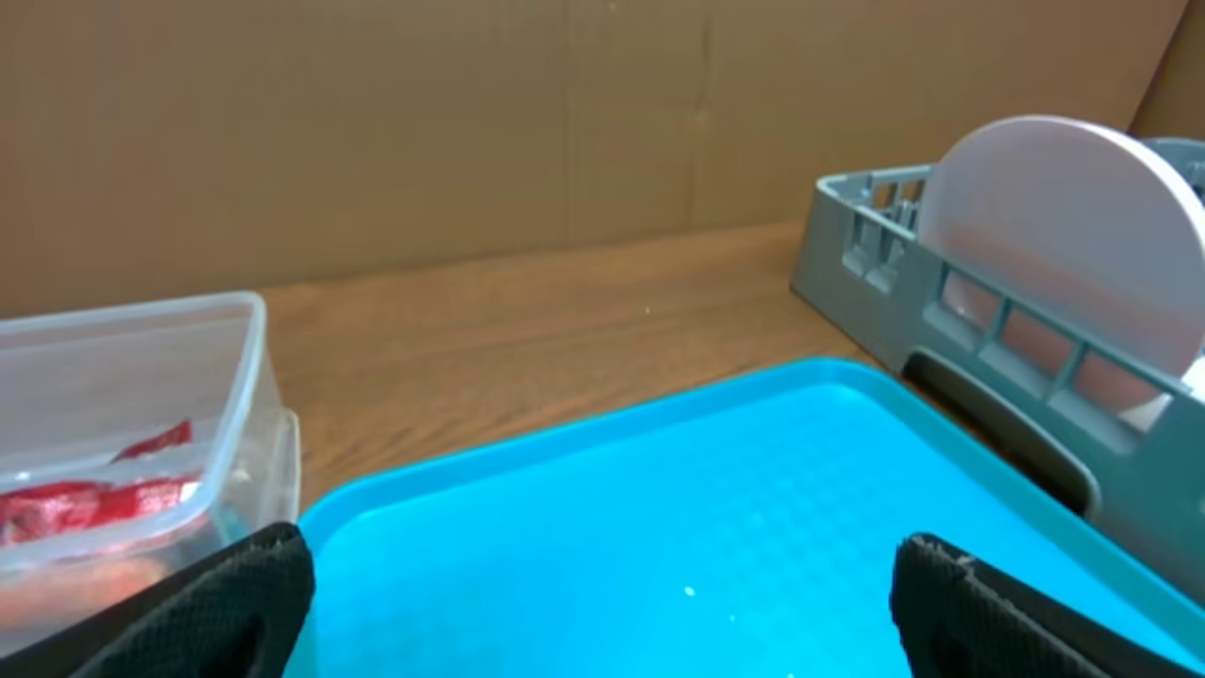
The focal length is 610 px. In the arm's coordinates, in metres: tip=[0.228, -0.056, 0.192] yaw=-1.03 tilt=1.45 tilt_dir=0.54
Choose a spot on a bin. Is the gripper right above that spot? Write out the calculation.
Bin: at (130, 452)
Going straight down, the gripper lands: below the picture
Gap right in the picture ≈ -0.297 m
Gap up in the picture ≈ 0.220 m
Picture right, in the arm's axes = (cos(yaw), sin(yaw)) = (cos(-1.03), sin(-1.03)) = (0.515, -0.857)
Picture up, in the arm's axes = (-sin(yaw), cos(yaw)) = (0.857, 0.515)
Move = gap right · picture right + gap up · picture up = -0.297 · (0.515, -0.857) + 0.220 · (0.857, 0.515) = (0.036, 0.368) m
New position = tip + move = (0.228, -0.056) + (0.036, 0.368) = (0.264, 0.312) m
Distance to move = √(0.036² + 0.368²) = 0.370 m
Lined up (within 0.02 m)? 0.370 ≥ 0.02, so no
